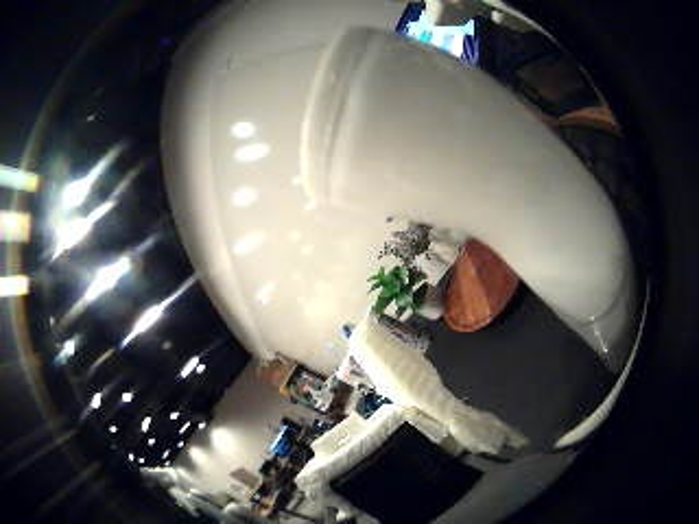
Hey, which is nearer the camera, the spot at pixel (232, 147) or the spot at pixel (442, 328)?
the spot at pixel (442, 328)
Hey, which is nearer the camera, the spot at pixel (258, 380) or the spot at pixel (269, 208)?
the spot at pixel (269, 208)
Hey, which is nearer the camera, the spot at pixel (282, 160) or the spot at pixel (466, 335)?
the spot at pixel (466, 335)
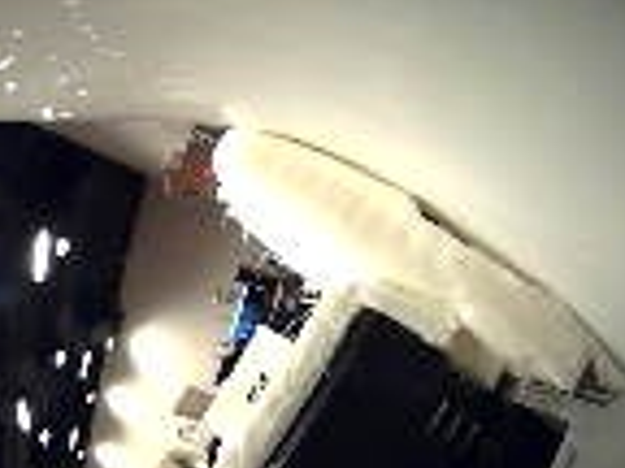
Hey, which is nearer the camera, the spot at pixel (132, 426) or the spot at pixel (6, 396)?
the spot at pixel (6, 396)
Hey, which is nearer the camera, the spot at pixel (141, 461) or the spot at pixel (71, 314)?
the spot at pixel (71, 314)
Hey, which is nearer the camera, the spot at pixel (19, 266) or the spot at pixel (97, 387)?
the spot at pixel (19, 266)
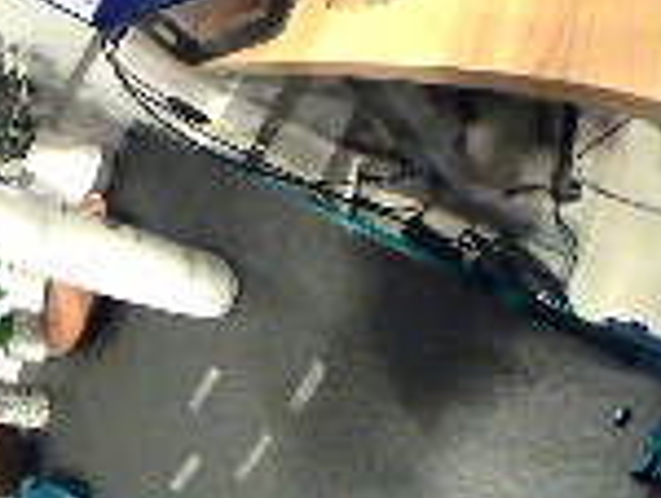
Hey, which is nearer the camera, the spot at pixel (522, 403) or the spot at pixel (262, 429)?
the spot at pixel (522, 403)
Hey, which is nearer the camera, the spot at pixel (337, 434) or the spot at pixel (77, 306)?
the spot at pixel (337, 434)
Hey, which is nearer the camera, the spot at pixel (11, 416) or the spot at pixel (420, 284)?
the spot at pixel (420, 284)
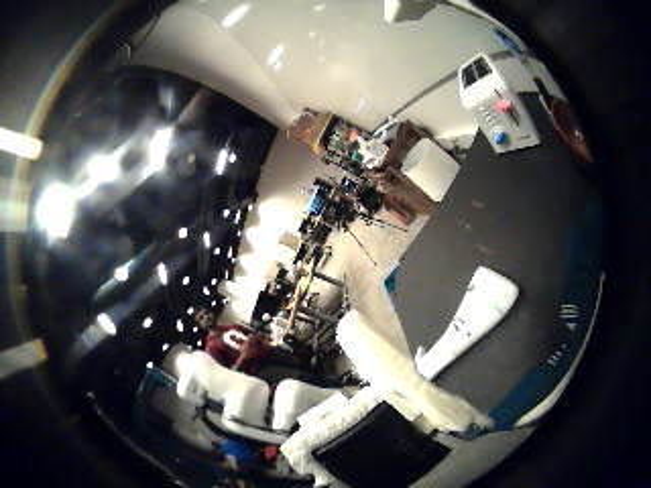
Hey, which is nearer the camera, the spot at pixel (320, 123) or the spot at pixel (210, 177)?
the spot at pixel (320, 123)
Hey, which is nearer the camera, the spot at pixel (255, 218) or the spot at pixel (460, 283)?
the spot at pixel (460, 283)
Hey, which is nearer the camera, the spot at pixel (283, 220) or the spot at pixel (338, 275)?
the spot at pixel (338, 275)
